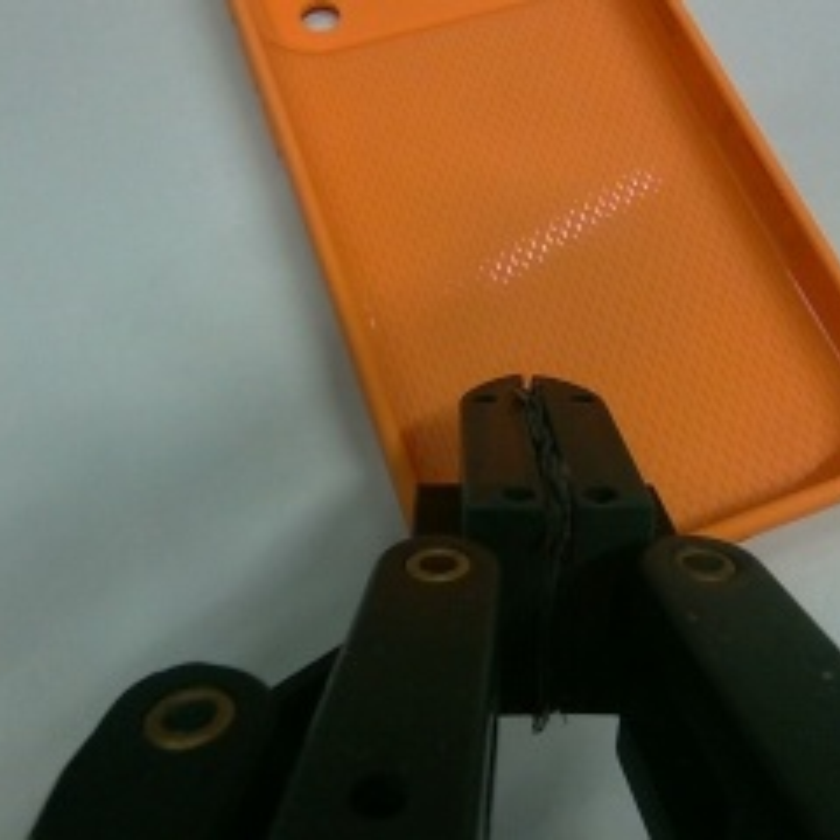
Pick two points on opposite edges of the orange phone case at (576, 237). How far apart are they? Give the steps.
True size ≈ 7.1 cm
Edge pixels: (342, 319), (778, 168)
Apparent size = √((778 − 342)² + (319 − 168)²) = 461 px
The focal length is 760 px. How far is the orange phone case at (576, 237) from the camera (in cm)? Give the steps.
Distance from the camera = focal length × true size ÷ apparent size = 760 × 7.1 ÷ 461 = 11.7 cm
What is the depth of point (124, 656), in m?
0.10
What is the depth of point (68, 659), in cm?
10.5
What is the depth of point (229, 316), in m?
0.12
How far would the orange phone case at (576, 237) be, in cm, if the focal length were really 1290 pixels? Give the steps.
Distance from the camera = focal length × true size ÷ apparent size = 1290 × 7.1 ÷ 461 = 19.9 cm
